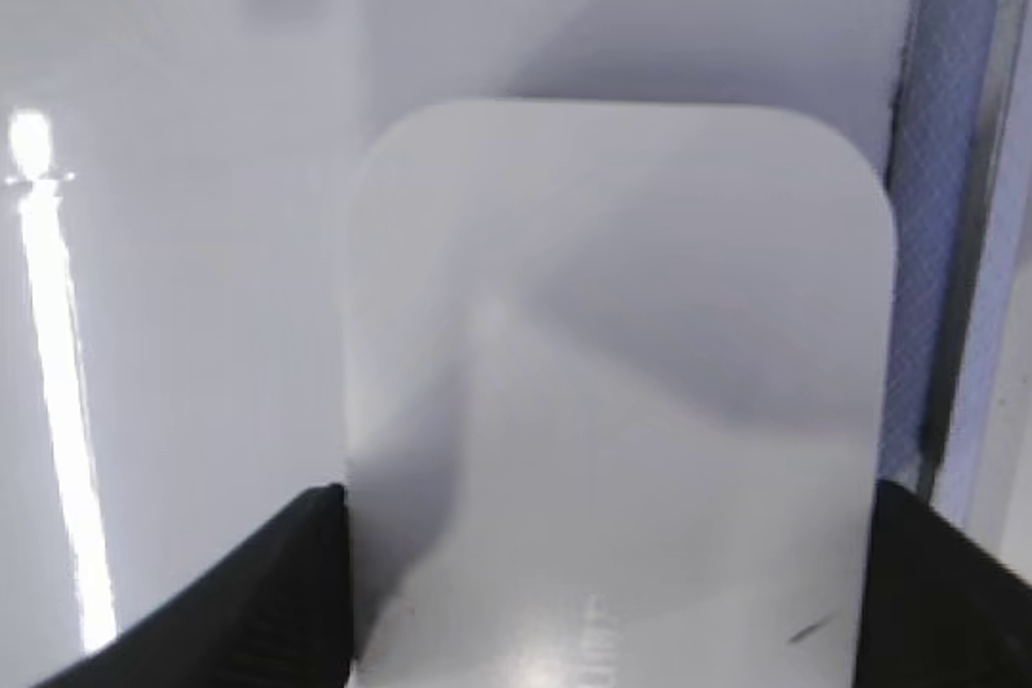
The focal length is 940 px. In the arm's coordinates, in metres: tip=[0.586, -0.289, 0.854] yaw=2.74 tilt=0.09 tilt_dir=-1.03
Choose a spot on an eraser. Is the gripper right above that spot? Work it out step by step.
Eraser: pixel (618, 402)
Spot straight below the gripper: (593, 541)
Error right in the image: about 0.003 m
Error up in the image: about 0.024 m
Image right, in the arm's axes = (cos(yaw), sin(yaw)) = (cos(2.74), sin(2.74)) = (-0.920, 0.391)
Image up, in the arm's axes = (-sin(yaw), cos(yaw)) = (-0.391, -0.920)
Move = error right * image right + error up * image up = 0.003 * (-0.920, 0.391) + 0.024 * (-0.391, -0.920) = (-0.012, -0.021) m
New position = tip + move = (0.586, -0.289) + (-0.012, -0.021) = (0.574, -0.310) m
Distance to move = sqrt((-0.012)^2 + (-0.021)^2) = 0.024 m
Lined up (within 0.02 m)? 0.024 >= 0.02, so no
